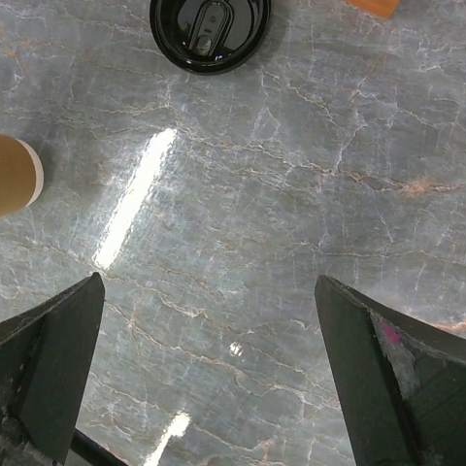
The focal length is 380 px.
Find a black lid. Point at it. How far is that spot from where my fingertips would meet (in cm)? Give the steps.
Where the fingertips would meet: pixel (208, 287), depth ≈ 14.9 cm
Black lid: pixel (208, 36), depth ≈ 29.4 cm
Ahead = object depth - fingertip depth = 29.4 - 14.9 = 14.5 cm
Right of the fingertips ≈ -0.2 cm
Down from the fingertips ≈ -17.4 cm
Distance = sqrt(ahead^2 + right^2 + down^2) = sqrt(14.5^2 + (-0.2)^2 + (-17.4)^2) = 22.7 cm
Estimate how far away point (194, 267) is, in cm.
33.3
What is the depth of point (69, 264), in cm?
35.9
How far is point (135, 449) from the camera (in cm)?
37.8
